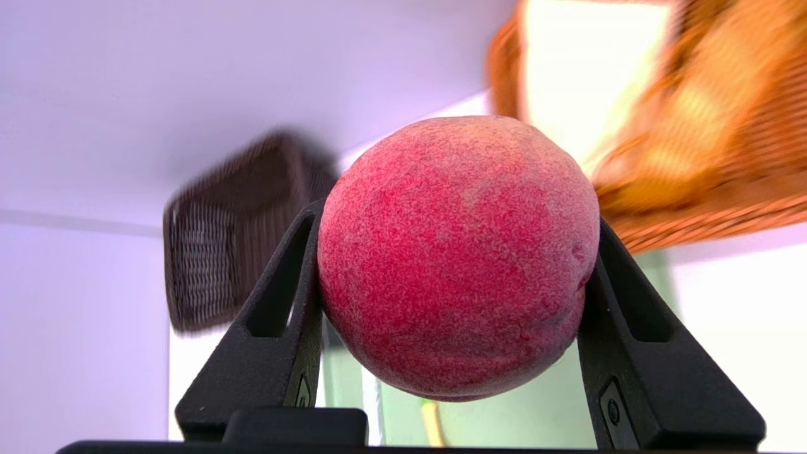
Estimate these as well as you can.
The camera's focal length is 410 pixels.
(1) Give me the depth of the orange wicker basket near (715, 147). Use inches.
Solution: 9.0 inches.
